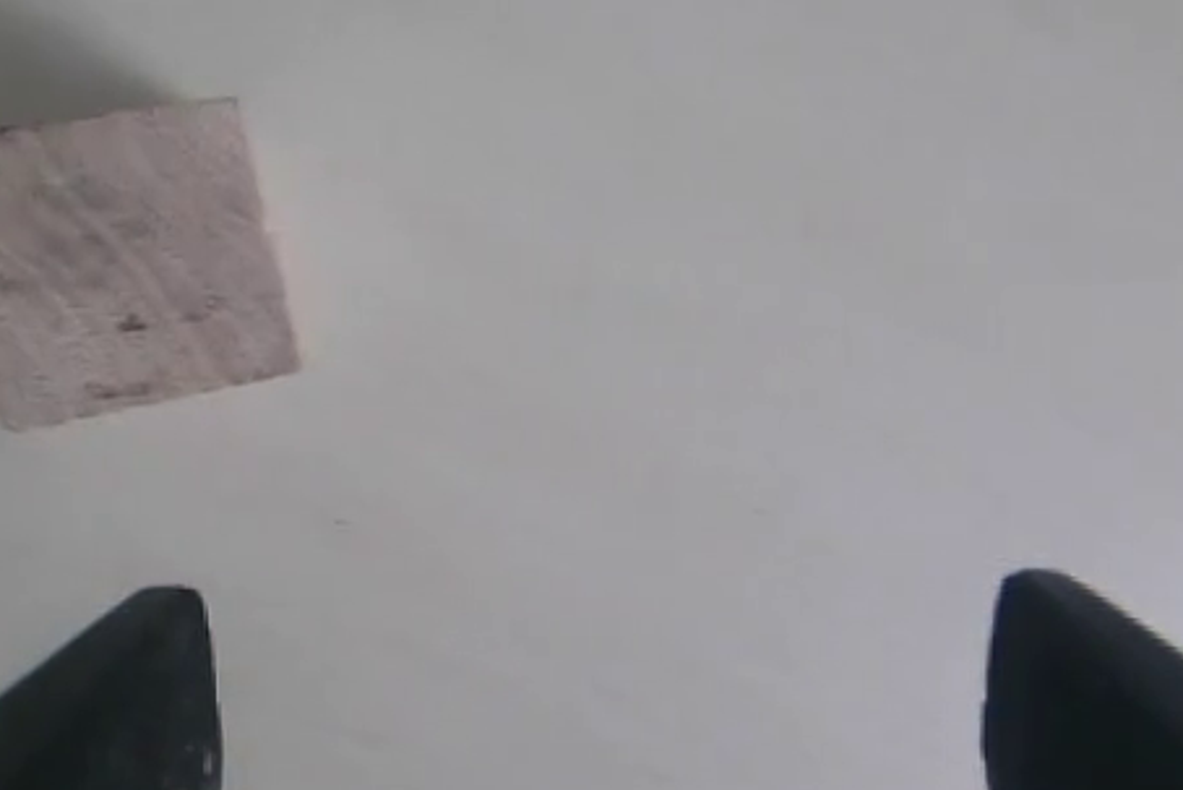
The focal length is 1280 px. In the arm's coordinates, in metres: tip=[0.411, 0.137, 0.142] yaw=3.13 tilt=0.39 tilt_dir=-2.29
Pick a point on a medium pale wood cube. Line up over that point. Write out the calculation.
Medium pale wood cube: pixel (118, 269)
Going straight down, the gripper lands at: (385, 421)
Gap right in the image ≈ -0.050 m
Gap up in the image ≈ 0.033 m
Image right, in the arm's axes = (cos(yaw), sin(yaw)) = (cos(3.13), sin(3.13)) = (-1.000, 0.012)
Image up, in the arm's axes = (-sin(yaw), cos(yaw)) = (-0.012, -1.000)
Move = gap right * image right + gap up * image up = -0.050 * (-1.000, 0.012) + 0.033 * (-0.012, -1.000) = (0.050, -0.034) m
Target = tip + move = (0.411, 0.137) + (0.050, -0.034) = (0.461, 0.103) m
Length of the move = sqrt(0.050^2 + (-0.034)^2) = 0.060 m
Lined up already (within 0.02 m)? 0.060 >= 0.02, so no
